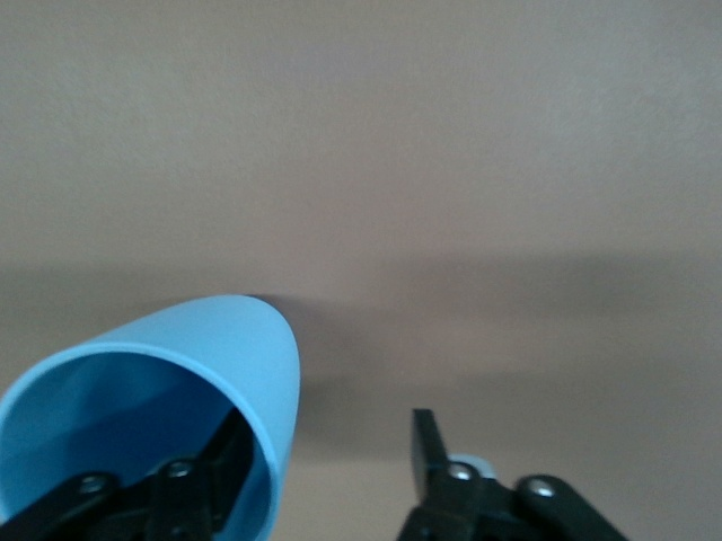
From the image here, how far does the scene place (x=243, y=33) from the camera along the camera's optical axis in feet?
0.634

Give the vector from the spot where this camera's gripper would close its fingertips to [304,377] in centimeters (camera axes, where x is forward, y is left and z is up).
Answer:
(5.8, 2.0, 0.6)

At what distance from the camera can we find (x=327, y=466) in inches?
9.08

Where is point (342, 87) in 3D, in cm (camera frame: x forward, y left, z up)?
(19.7, 1.0, 8.4)

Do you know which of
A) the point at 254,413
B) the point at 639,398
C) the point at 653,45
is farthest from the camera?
the point at 639,398

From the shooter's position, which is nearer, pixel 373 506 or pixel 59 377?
pixel 59 377

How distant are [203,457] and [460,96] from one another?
0.578 feet

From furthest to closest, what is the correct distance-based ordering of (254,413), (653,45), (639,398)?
(639,398) > (653,45) > (254,413)

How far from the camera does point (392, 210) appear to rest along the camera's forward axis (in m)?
0.207

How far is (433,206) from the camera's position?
206 millimetres

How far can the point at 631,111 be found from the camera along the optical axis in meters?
0.198

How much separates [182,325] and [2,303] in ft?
0.468

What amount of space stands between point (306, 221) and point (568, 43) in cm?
14.3

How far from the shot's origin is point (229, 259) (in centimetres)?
21.1

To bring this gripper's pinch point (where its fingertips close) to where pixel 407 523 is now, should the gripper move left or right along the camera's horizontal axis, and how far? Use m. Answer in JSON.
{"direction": "right", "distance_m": 0.020}

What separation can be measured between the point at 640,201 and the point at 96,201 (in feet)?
0.849

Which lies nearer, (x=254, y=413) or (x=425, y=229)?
(x=254, y=413)

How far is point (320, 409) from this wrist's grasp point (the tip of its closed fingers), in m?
0.063

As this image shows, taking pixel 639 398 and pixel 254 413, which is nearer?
pixel 254 413

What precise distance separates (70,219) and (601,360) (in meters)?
0.271

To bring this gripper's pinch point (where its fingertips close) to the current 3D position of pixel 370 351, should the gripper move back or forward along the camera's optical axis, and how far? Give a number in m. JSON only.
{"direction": "forward", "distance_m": 0.055}

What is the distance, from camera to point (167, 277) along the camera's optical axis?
213mm

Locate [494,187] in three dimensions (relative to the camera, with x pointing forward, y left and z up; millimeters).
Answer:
(205, -61, 40)

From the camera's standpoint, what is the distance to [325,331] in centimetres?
21.8

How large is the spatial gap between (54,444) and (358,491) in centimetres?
15.0

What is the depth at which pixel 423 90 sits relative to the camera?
0.647 ft

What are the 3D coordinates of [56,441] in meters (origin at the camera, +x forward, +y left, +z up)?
(0.136, 0.096, -0.053)
